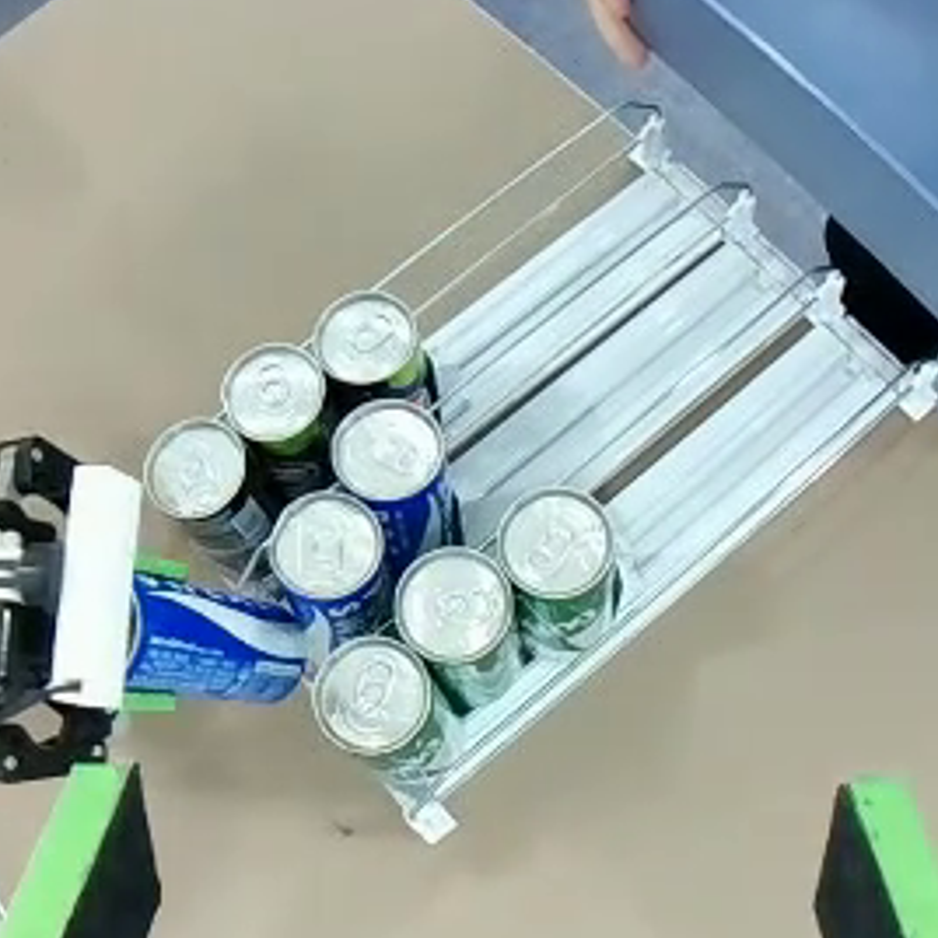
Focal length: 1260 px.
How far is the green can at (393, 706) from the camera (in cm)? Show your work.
True size: about 4.8 cm
Opposite edges: (348, 752), (427, 673)
Size in pixels = sqrt((427 - 348)^2 + (752 - 673)^2) = 112 px
Distance from the camera = focal length * true size / size in pixels = 1260 * 4.8 / 112 = 54.0 cm
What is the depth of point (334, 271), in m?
0.78
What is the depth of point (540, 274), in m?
0.76
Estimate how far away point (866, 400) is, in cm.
70.0
